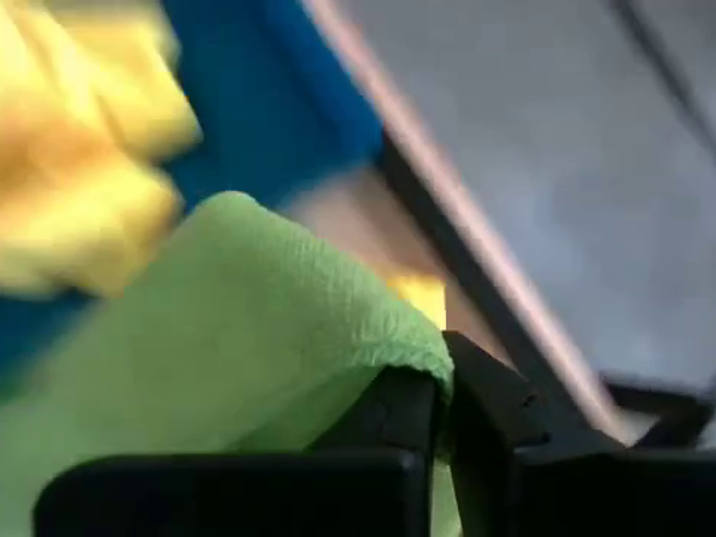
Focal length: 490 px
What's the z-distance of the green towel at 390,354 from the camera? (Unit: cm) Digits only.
8.9

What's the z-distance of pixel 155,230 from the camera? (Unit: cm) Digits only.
27.7

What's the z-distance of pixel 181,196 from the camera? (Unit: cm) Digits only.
28.5

